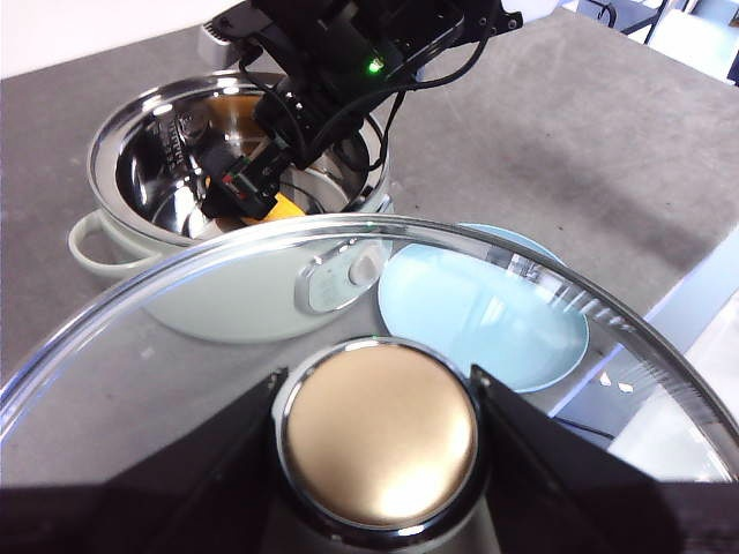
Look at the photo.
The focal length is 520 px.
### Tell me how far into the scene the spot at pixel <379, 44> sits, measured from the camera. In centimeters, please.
I'd say 33.7 cm.

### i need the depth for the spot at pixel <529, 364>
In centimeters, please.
Around 47.5 cm.

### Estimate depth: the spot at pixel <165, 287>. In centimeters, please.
Roughly 18.3 cm.

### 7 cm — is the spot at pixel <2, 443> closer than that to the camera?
no

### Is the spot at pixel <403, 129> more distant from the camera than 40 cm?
yes

